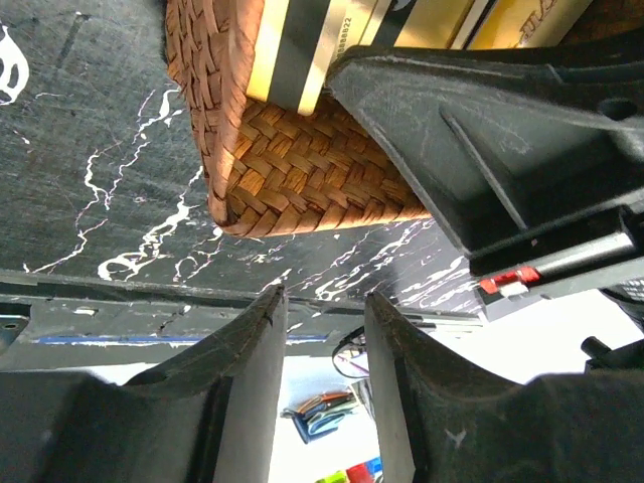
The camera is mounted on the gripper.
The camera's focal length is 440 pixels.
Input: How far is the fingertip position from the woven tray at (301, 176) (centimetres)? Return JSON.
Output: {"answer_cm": 4.8}
